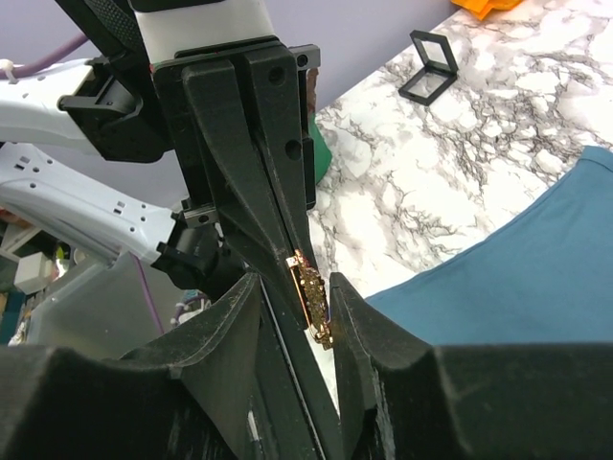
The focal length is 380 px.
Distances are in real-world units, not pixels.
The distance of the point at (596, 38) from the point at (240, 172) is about 23.5 inches.
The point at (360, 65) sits 29.0 inches from the camera.
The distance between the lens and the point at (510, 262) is 16.0 inches.
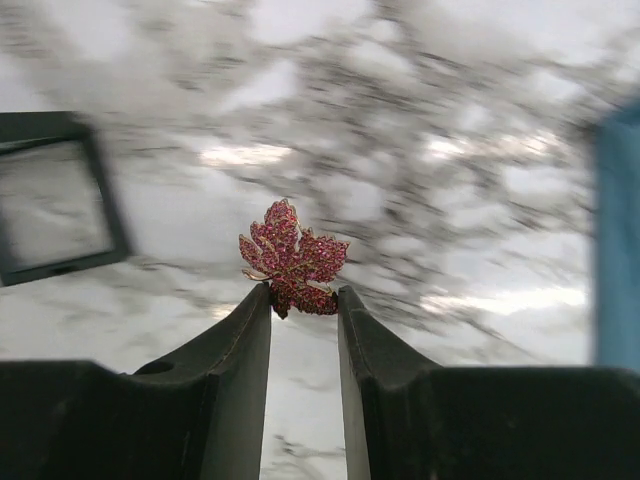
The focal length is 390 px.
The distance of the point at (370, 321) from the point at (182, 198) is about 5.3 inches.
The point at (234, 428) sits 3.2 inches from the camera.
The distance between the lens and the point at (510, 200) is 7.9 inches.
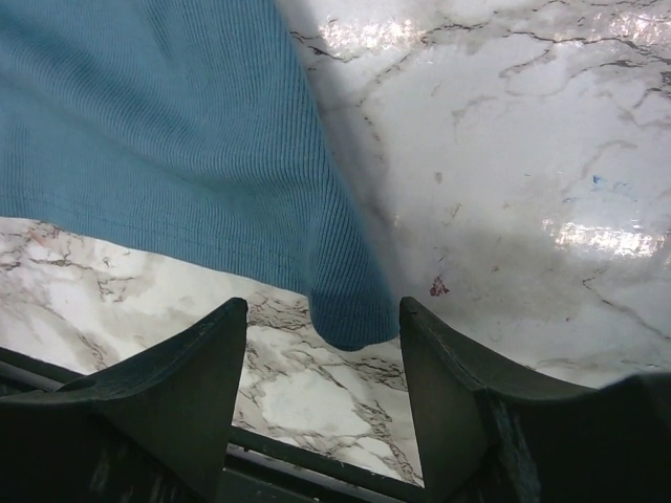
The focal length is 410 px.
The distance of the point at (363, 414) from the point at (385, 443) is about 0.7 inches.
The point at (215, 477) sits 4.3 inches from the camera.
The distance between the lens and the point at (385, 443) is 7.8 inches.
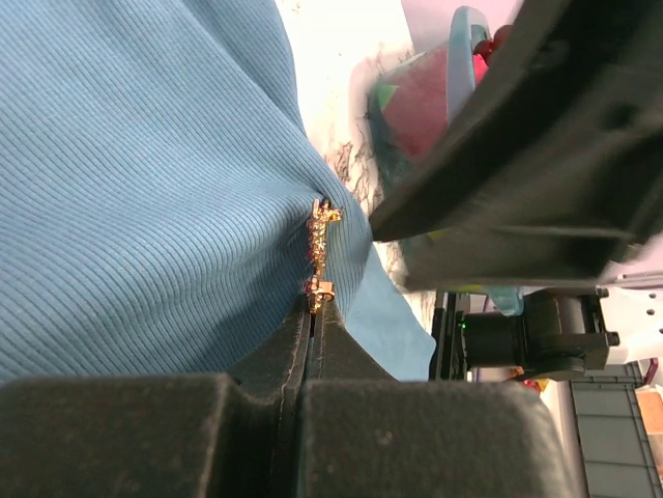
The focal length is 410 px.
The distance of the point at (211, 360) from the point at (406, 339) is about 8.3 inches.
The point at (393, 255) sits 12.8 inches from the camera.
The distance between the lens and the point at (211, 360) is 5.2 inches.
